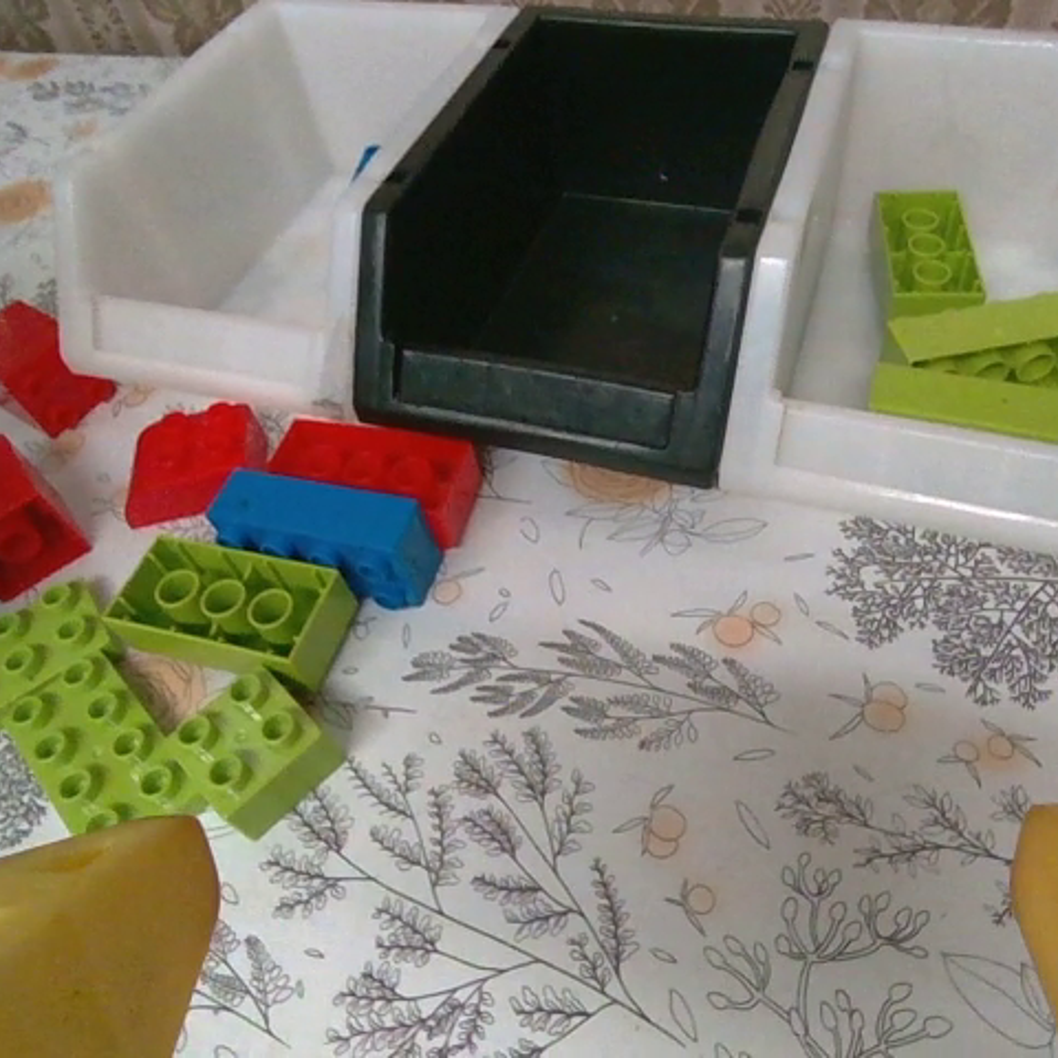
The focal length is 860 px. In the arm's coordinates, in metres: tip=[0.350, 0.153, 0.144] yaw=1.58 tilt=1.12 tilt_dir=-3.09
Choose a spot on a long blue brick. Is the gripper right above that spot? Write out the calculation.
Long blue brick: pixel (373, 538)
Where the gripper would land: (667, 1042)
Error right in the image: about -0.075 m
Error up in the image: about 0.123 m
Image right, in the arm's axes = (cos(yaw), sin(yaw)) = (cos(1.58), sin(1.58)) = (-0.009, 1.000)
Image up, in the arm's axes = (-sin(yaw), cos(yaw)) = (-1.000, -0.009)
Move = error right * image right + error up * image up = -0.075 * (-0.009, 1.000) + 0.123 * (-1.000, -0.009) = (-0.122, -0.076) m
Goal = tip + move = (0.350, 0.153) + (-0.122, -0.076) = (0.228, 0.077) m
Distance to move = sqrt((-0.122)^2 + (-0.076)^2) = 0.144 m
Lined up (within 0.02 m)? 0.144 >= 0.02, so no
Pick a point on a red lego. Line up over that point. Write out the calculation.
Red lego: pixel (12, 351)
Where the gripper would land: (667, 1042)
Error right in the image: about -0.225 m
Error up in the image: about 0.220 m
Image right, in the arm's axes = (cos(yaw), sin(yaw)) = (cos(1.58), sin(1.58)) = (-0.009, 1.000)
Image up, in the arm's axes = (-sin(yaw), cos(yaw)) = (-1.000, -0.009)
Move = error right * image right + error up * image up = -0.225 * (-0.009, 1.000) + 0.220 * (-1.000, -0.009) = (-0.218, -0.227) m
Goal = tip + move = (0.350, 0.153) + (-0.218, -0.227) = (0.132, -0.074) m
Distance to move = sqrt((-0.218)^2 + (-0.227)^2) = 0.315 m
Already lined up (within 0.02 m)? 0.315 >= 0.02, so no
